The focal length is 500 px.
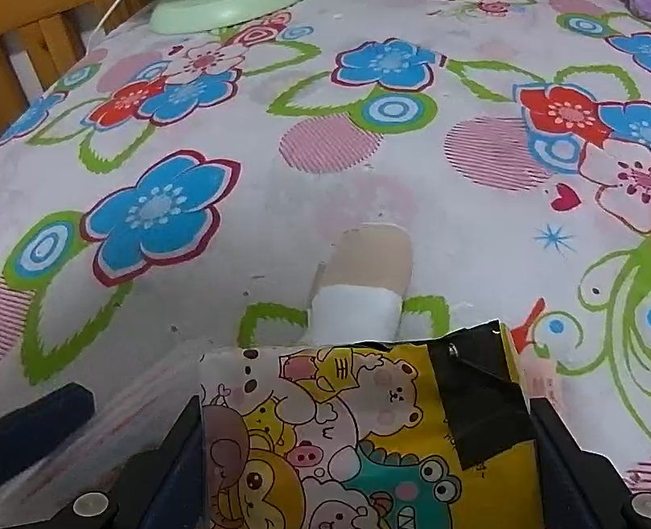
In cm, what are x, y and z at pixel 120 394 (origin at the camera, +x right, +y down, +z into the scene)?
(-7.5, 4.6, 16.6)

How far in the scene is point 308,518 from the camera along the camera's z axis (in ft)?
0.301

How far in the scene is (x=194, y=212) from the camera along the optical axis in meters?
0.228

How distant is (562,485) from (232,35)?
40.9 cm

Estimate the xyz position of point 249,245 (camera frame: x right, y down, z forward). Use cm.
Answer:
(-3.2, -0.8, 20.7)

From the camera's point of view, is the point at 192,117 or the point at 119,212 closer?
the point at 119,212

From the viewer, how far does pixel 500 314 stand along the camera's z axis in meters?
0.165

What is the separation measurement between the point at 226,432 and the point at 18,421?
0.077 m

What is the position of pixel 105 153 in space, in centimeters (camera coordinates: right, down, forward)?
(-13.8, -6.9, 28.3)

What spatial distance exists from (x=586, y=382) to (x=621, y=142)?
0.151m

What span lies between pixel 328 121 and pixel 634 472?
0.222 m

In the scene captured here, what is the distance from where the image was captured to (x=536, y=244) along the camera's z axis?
0.605ft

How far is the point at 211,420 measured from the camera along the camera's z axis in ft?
0.340

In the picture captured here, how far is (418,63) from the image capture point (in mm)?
299

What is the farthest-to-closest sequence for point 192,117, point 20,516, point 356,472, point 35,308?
point 192,117, point 35,308, point 20,516, point 356,472

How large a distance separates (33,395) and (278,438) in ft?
0.423

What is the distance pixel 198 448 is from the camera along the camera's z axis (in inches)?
3.86

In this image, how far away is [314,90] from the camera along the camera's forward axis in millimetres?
293

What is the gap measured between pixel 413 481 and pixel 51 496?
0.418 feet

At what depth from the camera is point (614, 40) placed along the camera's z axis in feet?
1.033

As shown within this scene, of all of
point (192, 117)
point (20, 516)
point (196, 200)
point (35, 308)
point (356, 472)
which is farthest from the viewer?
point (192, 117)

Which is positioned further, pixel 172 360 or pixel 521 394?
pixel 172 360

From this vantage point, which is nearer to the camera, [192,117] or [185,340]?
[185,340]
